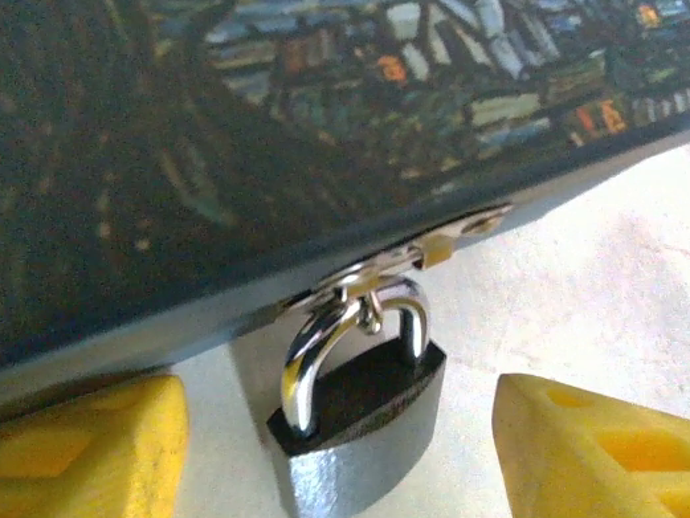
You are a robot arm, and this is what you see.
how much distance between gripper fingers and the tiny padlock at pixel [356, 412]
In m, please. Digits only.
0.004

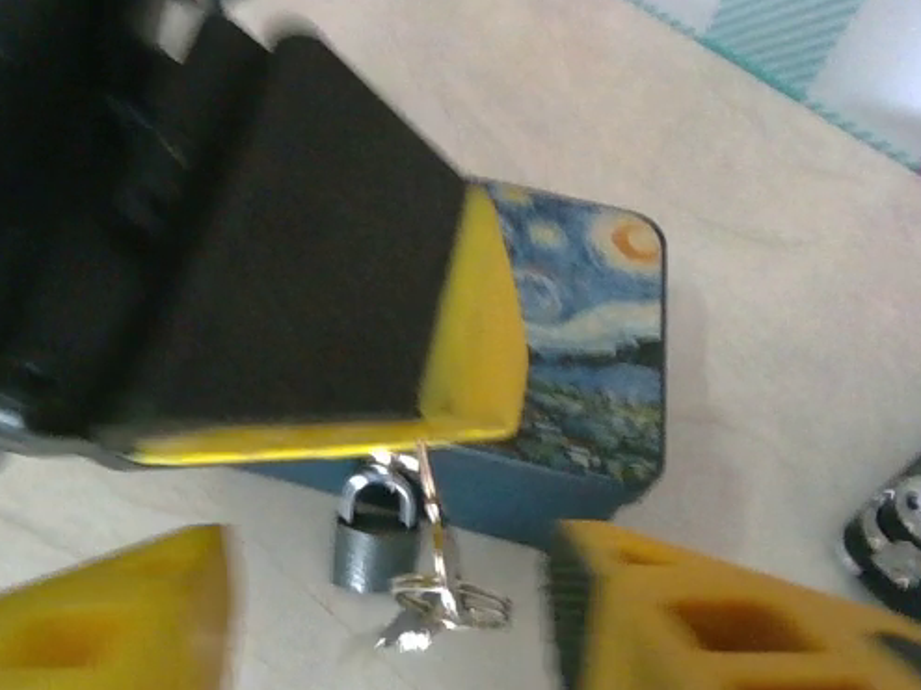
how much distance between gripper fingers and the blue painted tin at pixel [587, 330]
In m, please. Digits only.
0.195

